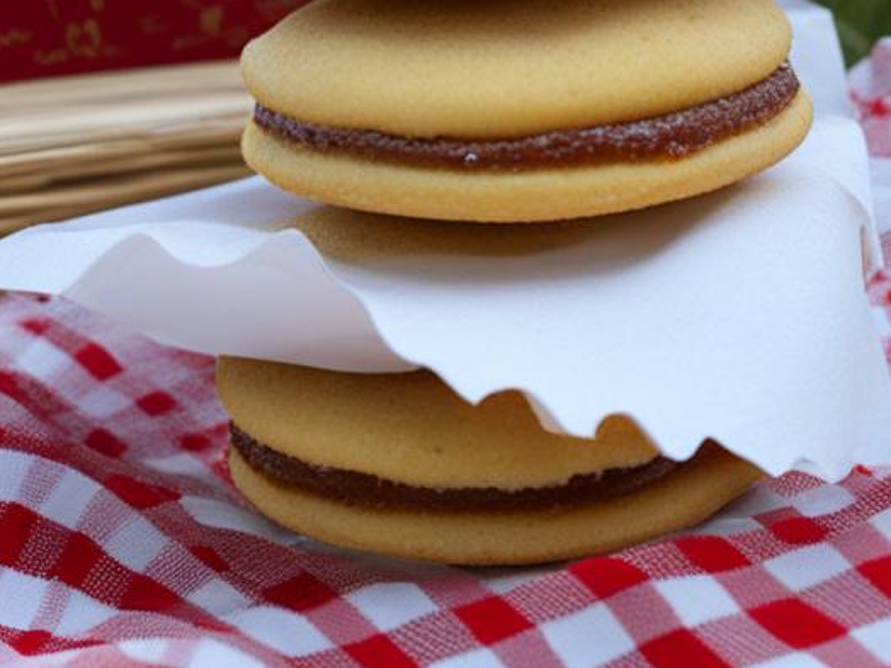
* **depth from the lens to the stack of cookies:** 32.9cm
